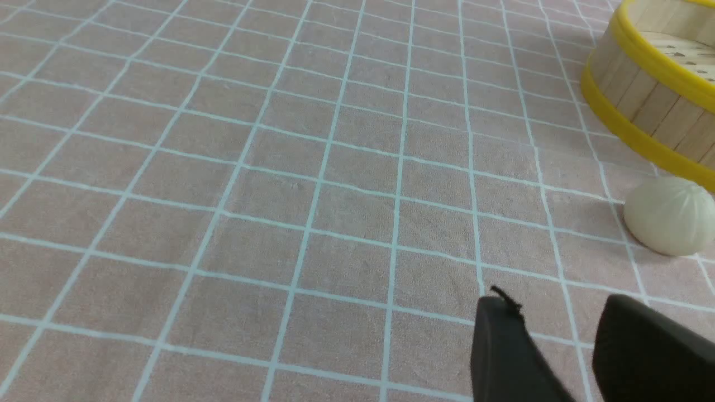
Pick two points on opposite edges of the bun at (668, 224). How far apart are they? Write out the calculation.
Real size ~ 4.8 cm
Opposite edges: (668, 176), (668, 254)
Size in the image = 254 - 176 = 78 px
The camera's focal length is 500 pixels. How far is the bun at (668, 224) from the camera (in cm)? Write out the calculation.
Depth = focal length * real size / size in the image = 500 * 4.8 / 78 = 30.8 cm
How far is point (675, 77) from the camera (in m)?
0.352
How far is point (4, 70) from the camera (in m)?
0.308
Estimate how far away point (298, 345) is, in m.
0.220
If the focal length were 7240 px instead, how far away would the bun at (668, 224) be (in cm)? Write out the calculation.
Depth = focal length * real size / size in the image = 7240 * 4.8 / 78 = 445.5 cm
